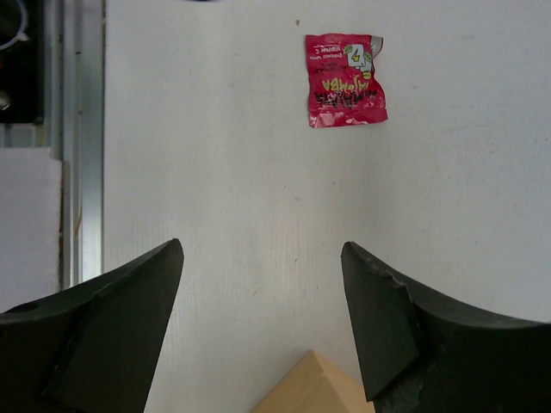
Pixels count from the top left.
Q: how much do we shift the wrist sideways to center the fingers on the red packet
No need to be exact. Tell me briefly.
A: 8 centimeters right or so.
